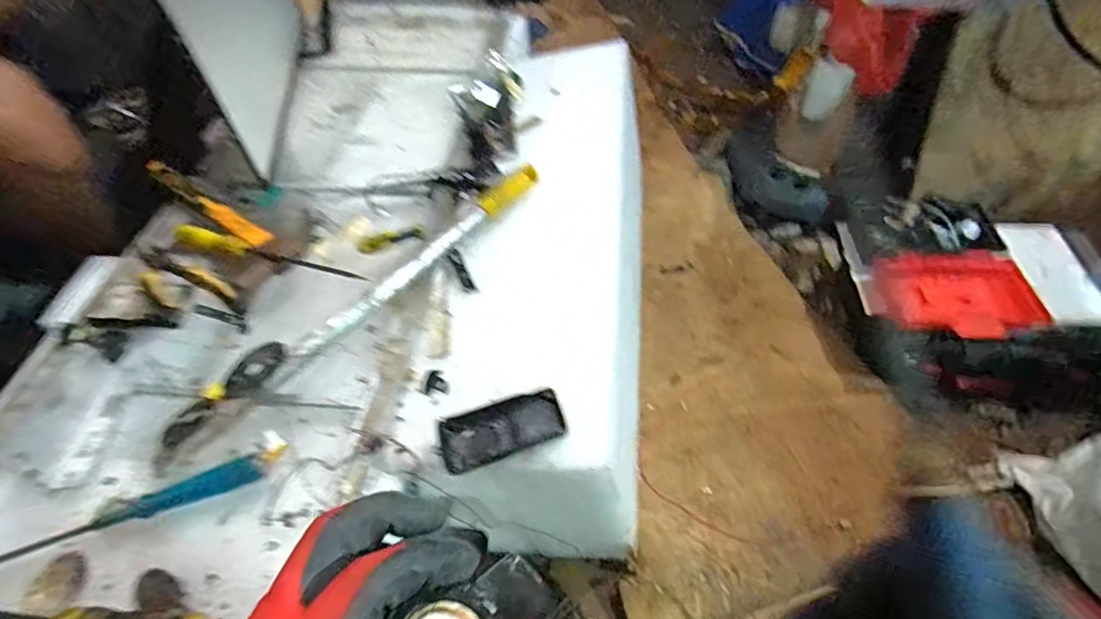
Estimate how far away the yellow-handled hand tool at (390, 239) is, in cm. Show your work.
Edge pixels: (357, 247), (424, 231)
Actual size parallel to the image plane: about 8.8 cm
Size in the image = sqrt((424 - 357)^2 + (247 - 231)^2) = 69 px
Focal length: about 550 px
Depth = focal length * actual size / size in the image = 550 * 8.8 / 69 = 70.1 cm
